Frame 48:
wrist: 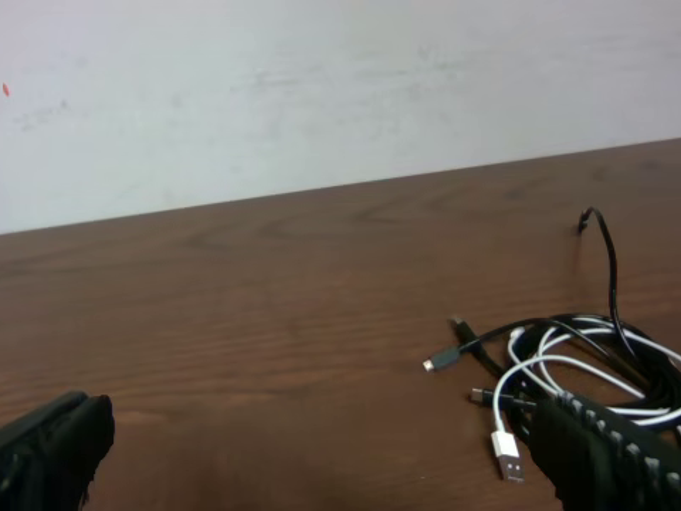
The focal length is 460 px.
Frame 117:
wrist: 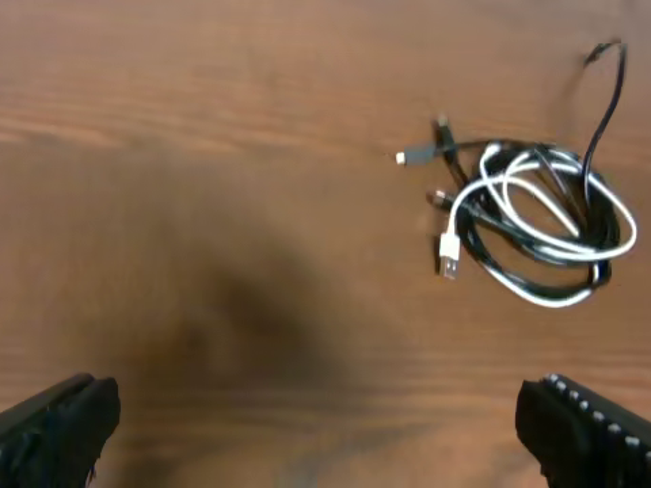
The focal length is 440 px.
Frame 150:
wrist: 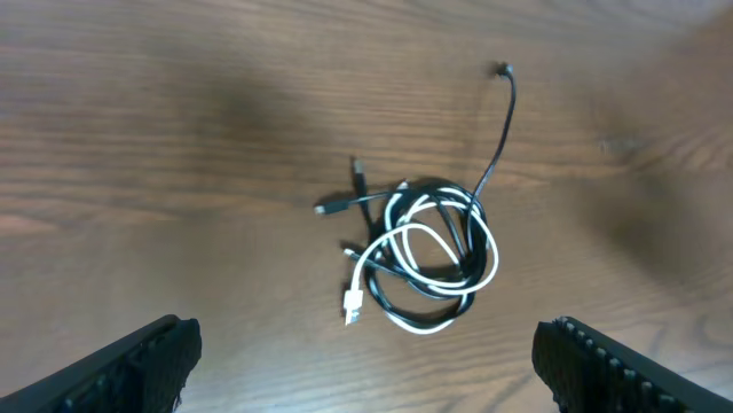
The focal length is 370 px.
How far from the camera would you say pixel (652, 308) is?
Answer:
The camera is 42.4cm from pixel (652, 308).
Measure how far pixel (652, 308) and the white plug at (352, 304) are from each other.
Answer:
roughly 36.3cm
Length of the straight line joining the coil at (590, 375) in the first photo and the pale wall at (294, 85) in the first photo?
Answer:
41.9cm or so.
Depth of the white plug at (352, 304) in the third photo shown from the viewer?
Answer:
Depth: 30.1cm.
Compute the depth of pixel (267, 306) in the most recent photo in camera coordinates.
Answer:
Close to 28.5cm.
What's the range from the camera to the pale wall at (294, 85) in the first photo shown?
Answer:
Roughly 53.5cm.
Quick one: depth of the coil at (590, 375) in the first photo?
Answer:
It's 32.3cm away.
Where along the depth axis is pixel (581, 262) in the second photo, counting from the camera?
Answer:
I'd estimate 29.5cm.
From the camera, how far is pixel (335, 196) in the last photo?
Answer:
32.6cm.
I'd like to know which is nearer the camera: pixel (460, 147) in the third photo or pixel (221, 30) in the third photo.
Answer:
Pixel (221, 30) in the third photo, it seems.
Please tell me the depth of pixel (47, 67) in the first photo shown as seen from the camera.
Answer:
That's 46.2cm.
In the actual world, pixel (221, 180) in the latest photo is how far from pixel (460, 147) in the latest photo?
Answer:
About 23.5cm apart.
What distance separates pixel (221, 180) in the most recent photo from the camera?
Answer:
Looks like 29.7cm.
